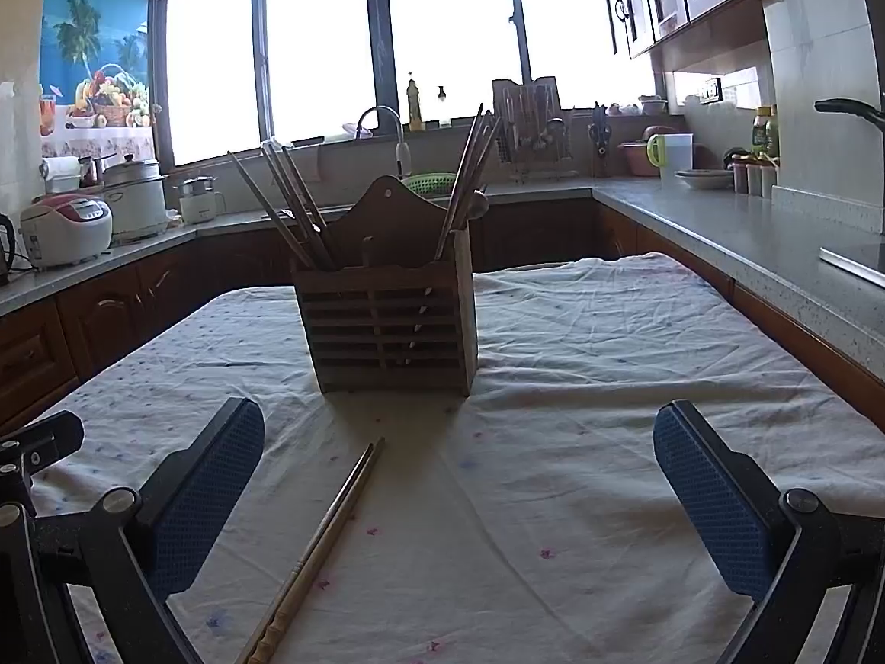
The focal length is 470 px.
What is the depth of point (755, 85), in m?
1.173
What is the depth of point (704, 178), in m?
1.144
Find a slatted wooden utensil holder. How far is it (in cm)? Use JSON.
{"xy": [397, 321], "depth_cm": 37.8}
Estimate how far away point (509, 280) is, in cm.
68.6
